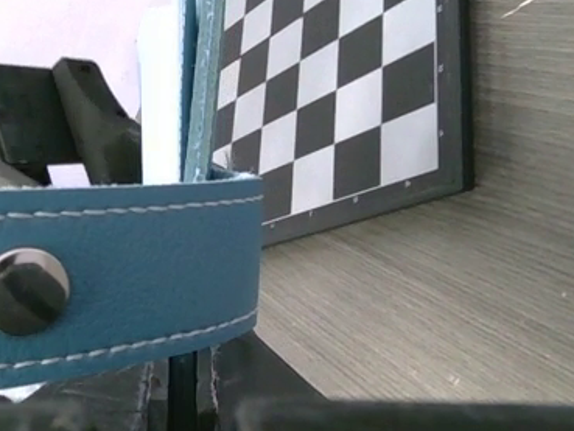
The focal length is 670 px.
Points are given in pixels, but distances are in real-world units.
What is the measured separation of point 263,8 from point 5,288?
17.83 inches

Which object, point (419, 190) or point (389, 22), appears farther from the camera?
point (389, 22)

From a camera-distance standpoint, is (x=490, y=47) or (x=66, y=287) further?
(x=490, y=47)

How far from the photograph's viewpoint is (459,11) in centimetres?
34.6

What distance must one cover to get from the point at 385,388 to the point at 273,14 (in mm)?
275

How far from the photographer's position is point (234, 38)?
52.3cm

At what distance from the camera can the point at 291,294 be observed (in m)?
0.42

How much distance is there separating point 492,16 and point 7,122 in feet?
0.80

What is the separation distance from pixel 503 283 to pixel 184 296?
24.8 cm

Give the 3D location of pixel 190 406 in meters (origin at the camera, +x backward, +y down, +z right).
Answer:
(-0.085, 0.024, -0.012)

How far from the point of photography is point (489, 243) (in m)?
0.32

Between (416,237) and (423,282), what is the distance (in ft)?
0.08

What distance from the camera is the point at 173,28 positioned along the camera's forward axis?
110mm

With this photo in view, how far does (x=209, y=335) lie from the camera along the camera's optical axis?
93mm

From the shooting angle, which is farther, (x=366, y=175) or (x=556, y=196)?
(x=366, y=175)

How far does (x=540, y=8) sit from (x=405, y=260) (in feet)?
0.45

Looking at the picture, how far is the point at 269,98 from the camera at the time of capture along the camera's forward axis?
45.9 cm

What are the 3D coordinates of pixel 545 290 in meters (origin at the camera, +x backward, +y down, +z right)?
(-0.296, 0.031, 0.107)

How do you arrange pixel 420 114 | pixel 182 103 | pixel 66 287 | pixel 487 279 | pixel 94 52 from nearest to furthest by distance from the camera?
pixel 66 287 < pixel 182 103 < pixel 487 279 < pixel 420 114 < pixel 94 52

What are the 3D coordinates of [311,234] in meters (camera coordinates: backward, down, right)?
(-0.390, 0.011, 0.013)

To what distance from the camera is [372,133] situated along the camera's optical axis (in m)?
0.37

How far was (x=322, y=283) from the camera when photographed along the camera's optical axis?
1.322ft

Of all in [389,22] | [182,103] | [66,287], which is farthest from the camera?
[389,22]
